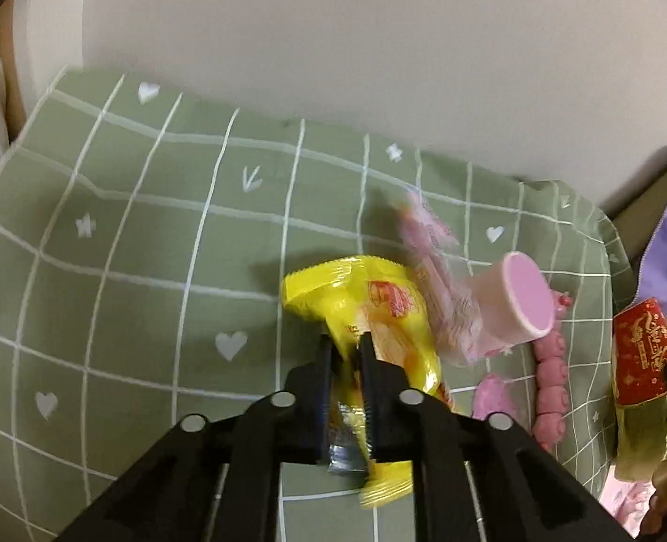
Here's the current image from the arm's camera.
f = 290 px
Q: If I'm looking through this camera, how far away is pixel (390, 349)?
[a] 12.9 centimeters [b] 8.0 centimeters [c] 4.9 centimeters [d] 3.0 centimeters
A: a
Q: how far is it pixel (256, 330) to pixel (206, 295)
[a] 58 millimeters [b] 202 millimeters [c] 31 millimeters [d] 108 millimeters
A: c
